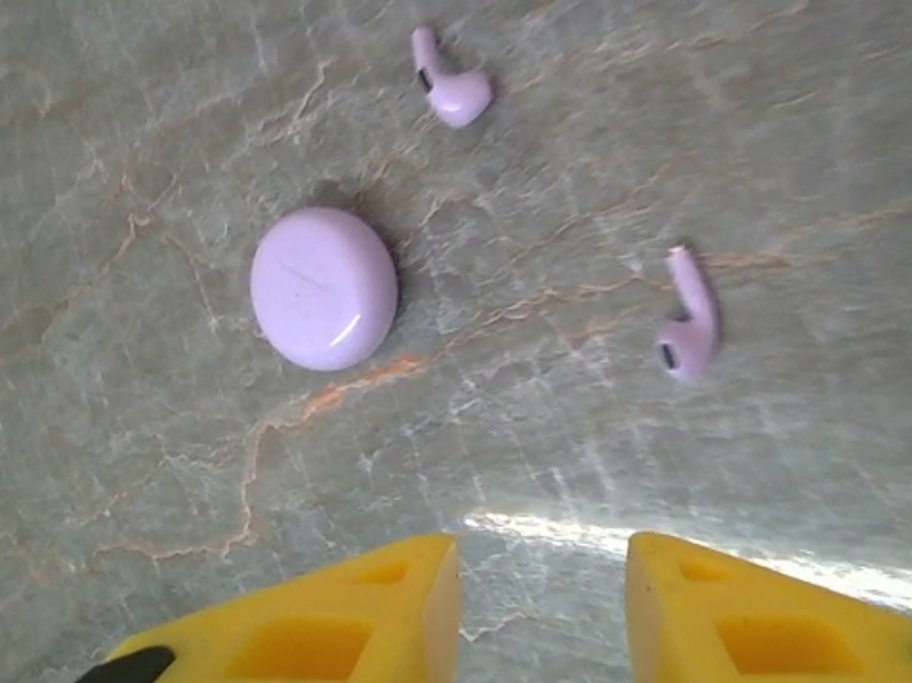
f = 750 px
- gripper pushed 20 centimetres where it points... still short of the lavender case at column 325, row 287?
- No
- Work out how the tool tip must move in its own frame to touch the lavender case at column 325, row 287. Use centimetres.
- Move 6.2 centimetres left, 2.2 centimetres down and 12.4 centimetres forward.
